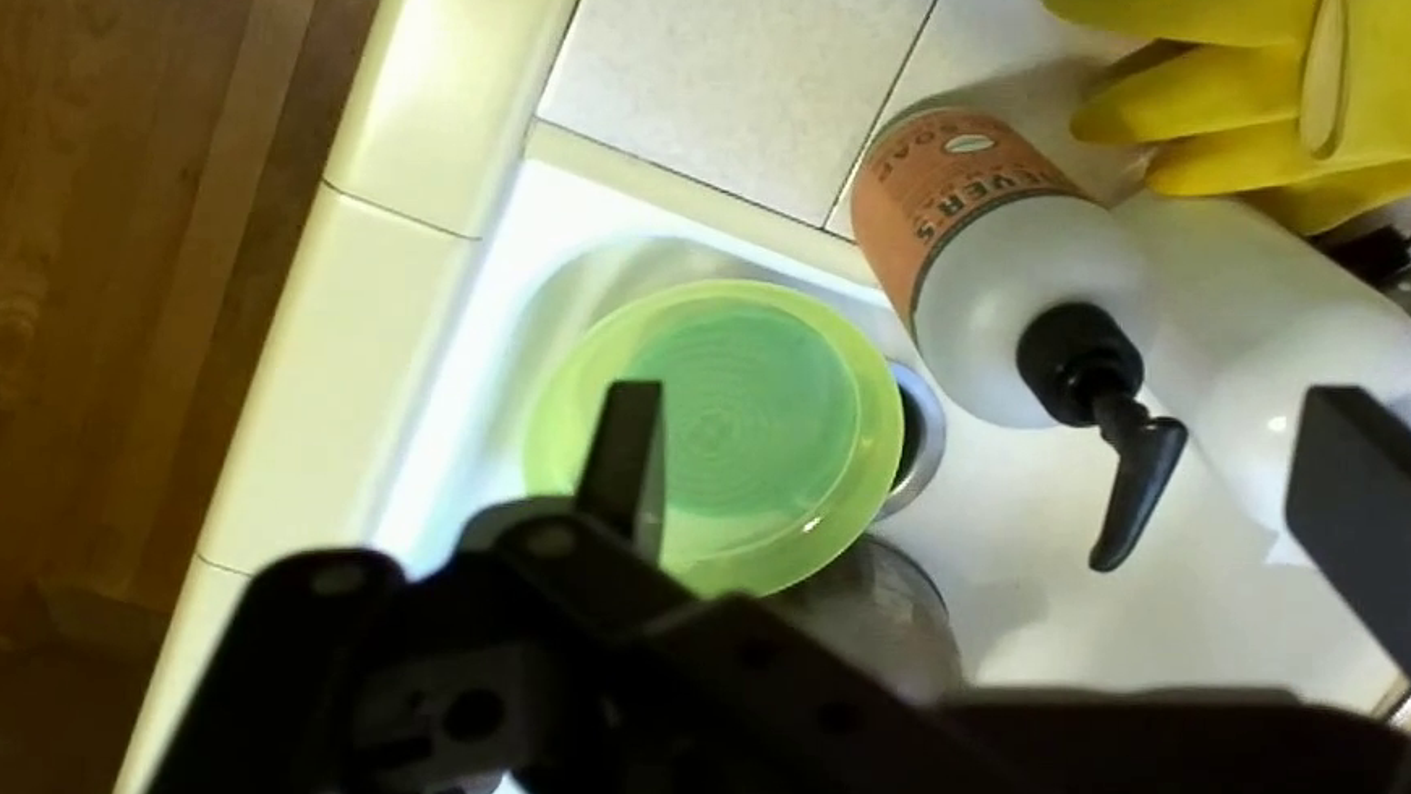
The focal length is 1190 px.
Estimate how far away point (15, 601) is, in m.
1.46
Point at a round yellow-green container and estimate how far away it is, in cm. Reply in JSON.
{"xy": [781, 397], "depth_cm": 58.6}
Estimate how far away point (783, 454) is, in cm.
59.9
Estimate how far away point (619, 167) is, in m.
0.41
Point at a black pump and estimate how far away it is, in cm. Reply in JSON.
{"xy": [1076, 354], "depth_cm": 29.0}
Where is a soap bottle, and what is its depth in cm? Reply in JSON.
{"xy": [1005, 260], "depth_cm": 30.6}
